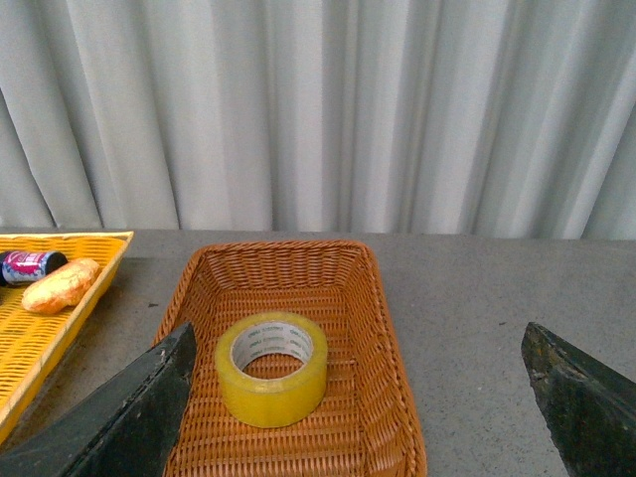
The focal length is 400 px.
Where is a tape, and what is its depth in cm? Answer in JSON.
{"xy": [271, 383], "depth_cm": 34.5}
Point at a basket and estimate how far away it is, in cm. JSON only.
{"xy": [370, 328], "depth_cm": 43.0}
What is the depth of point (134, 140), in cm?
61.3
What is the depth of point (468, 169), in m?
0.645
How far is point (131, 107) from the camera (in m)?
0.589
